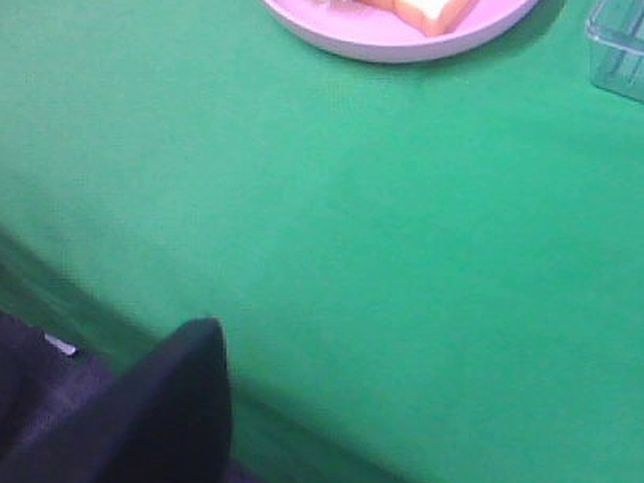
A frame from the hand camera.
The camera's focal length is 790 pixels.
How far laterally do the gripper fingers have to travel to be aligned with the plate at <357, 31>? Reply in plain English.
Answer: 3.6 centimetres left, approximately.
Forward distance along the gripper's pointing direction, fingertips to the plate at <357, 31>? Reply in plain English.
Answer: Roughly 37.7 centimetres ahead of the tips.
